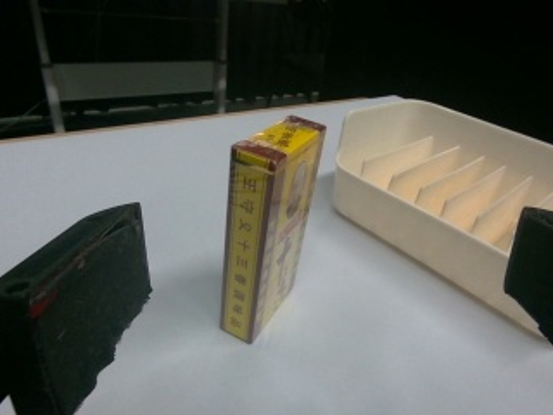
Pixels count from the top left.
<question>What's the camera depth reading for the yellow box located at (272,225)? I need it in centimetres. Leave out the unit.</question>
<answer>18.4</answer>
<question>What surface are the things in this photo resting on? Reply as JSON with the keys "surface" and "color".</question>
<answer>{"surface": "tabletop", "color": "white"}</answer>
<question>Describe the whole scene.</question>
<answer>A narrow yellow and dark red box with Chinese characters on its side stands upright on a pale tabletop. To its right is a cream-colored tray with a row of thin dividers, and two dark gripper fingers show at the left and right edges. The background is dark, with part of a metal frame visible at the upper left.</answer>
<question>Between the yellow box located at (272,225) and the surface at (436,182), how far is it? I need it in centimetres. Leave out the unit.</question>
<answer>17.8</answer>
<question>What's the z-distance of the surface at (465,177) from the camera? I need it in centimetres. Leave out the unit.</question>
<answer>33.7</answer>
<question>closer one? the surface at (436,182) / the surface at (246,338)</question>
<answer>surface at (246,338)</answer>
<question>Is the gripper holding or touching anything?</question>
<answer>No, the gripper's fingers are open and it isn't holding anything.</answer>
